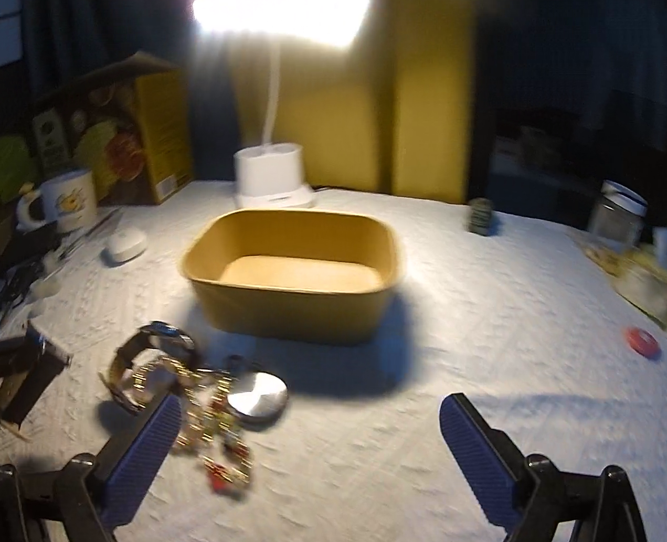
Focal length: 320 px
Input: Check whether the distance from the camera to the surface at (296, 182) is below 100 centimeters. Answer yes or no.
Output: Yes
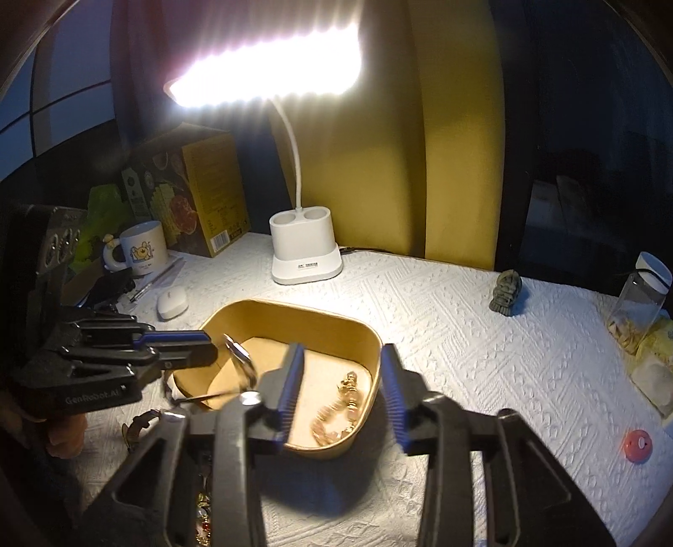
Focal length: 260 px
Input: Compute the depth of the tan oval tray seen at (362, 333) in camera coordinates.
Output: 20.8 centimeters
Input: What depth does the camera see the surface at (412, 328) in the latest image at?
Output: 26.7 centimeters
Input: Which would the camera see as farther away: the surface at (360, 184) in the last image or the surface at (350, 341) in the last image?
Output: The surface at (360, 184) in the last image
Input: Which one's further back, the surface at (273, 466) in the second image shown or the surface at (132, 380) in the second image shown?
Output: The surface at (273, 466) in the second image shown
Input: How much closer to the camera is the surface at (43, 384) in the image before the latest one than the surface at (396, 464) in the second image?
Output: 4.1 centimeters
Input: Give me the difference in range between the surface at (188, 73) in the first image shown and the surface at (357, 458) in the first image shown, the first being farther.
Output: 27.0 centimeters
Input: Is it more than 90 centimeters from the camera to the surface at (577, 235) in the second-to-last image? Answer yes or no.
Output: No
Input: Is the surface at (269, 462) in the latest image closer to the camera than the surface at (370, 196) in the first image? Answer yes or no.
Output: Yes
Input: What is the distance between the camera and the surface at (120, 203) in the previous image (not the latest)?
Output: 45.1 centimeters
